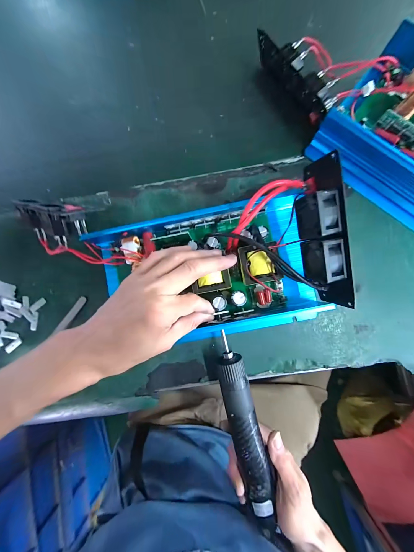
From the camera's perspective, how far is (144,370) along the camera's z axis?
287mm

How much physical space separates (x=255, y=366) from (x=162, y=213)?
244mm

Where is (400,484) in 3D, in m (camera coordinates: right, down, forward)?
(0.721, 0.778, 0.787)

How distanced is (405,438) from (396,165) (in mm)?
1071

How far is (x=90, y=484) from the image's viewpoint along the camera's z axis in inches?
28.64

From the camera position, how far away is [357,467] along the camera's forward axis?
34.75 inches

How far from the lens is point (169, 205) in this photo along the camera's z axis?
0.971ft

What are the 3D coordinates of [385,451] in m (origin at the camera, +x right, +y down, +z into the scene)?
(0.708, 0.694, 0.835)

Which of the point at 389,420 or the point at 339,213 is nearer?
the point at 339,213

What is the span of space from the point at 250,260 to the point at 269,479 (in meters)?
0.254

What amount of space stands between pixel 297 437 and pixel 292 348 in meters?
0.267

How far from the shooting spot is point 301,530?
22.6 centimetres

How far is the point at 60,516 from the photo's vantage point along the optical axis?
2.005ft

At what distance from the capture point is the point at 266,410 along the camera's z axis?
1.374ft

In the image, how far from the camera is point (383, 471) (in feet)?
2.713

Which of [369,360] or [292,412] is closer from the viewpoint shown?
[369,360]

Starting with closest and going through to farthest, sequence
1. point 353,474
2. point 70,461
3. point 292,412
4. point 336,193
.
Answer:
point 336,193 < point 292,412 < point 70,461 < point 353,474

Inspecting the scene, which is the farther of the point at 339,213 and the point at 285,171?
the point at 285,171

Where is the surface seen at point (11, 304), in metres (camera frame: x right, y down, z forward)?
(-0.276, 0.040, 0.297)

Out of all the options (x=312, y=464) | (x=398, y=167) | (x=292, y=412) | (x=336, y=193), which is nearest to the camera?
(x=336, y=193)

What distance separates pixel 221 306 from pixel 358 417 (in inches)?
38.23

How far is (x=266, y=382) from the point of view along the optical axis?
43.8 cm

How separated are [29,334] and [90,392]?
0.388 ft
